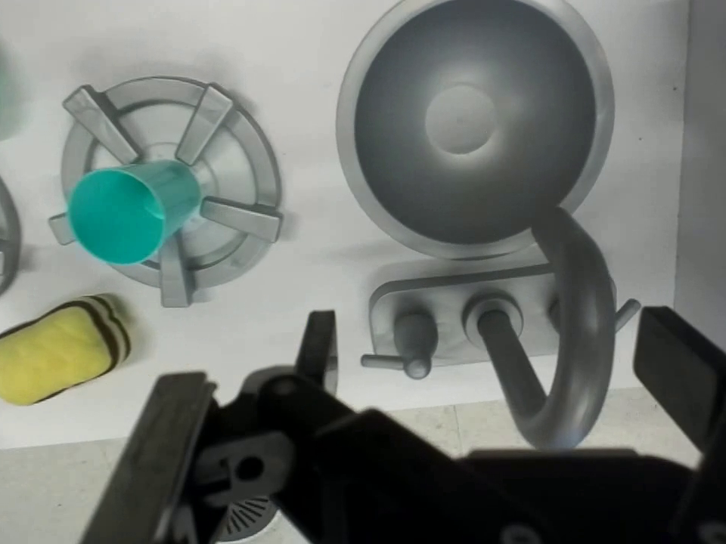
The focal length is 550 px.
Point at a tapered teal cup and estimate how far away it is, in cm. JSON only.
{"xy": [171, 192], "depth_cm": 30.1}
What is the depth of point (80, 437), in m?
0.417
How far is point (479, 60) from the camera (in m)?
0.325
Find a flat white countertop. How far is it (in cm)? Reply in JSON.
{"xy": [314, 152], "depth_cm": 34.4}
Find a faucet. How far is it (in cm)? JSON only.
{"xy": [586, 341], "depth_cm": 18.3}
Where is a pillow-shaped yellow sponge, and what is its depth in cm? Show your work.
Position in the image: (51, 350)
Endpoints: (42, 315), (74, 386)
Span in the image = sqrt((74 - 42)^2 + (386 - 315)^2) = 78 px
Real span ≈ 4.9 cm
Distance = focal length * real span / span in the image = 550 * 4.9 / 78 = 34.6 cm
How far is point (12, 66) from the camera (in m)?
0.329
